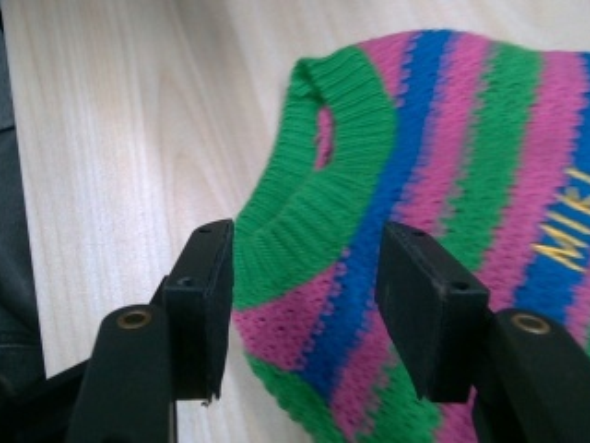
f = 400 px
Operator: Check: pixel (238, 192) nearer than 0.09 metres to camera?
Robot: No
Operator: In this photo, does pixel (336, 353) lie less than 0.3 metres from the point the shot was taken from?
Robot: Yes
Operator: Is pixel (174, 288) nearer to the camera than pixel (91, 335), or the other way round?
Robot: That's pixel (174, 288).
